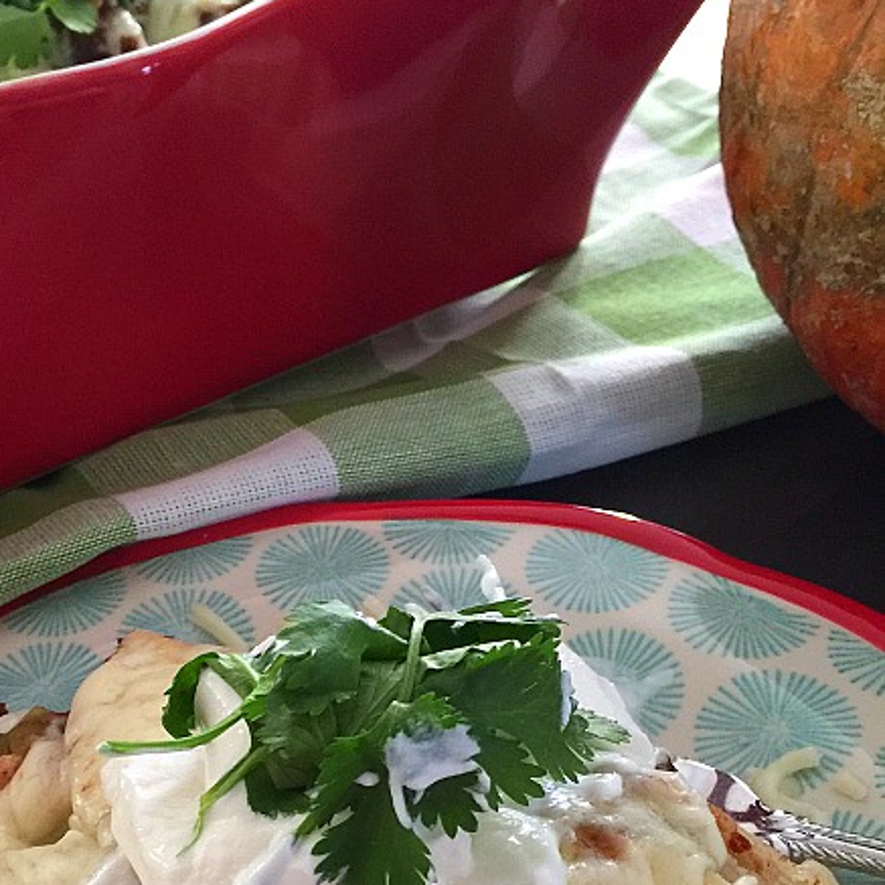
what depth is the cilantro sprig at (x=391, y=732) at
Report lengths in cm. 43.6
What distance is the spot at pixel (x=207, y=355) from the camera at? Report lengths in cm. 61.3
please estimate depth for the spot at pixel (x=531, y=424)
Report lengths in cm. 61.6
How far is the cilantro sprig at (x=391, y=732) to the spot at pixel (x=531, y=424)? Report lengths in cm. 20.0
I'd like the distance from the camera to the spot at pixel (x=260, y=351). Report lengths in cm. 62.4
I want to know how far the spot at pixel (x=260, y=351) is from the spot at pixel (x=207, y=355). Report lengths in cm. 1.7
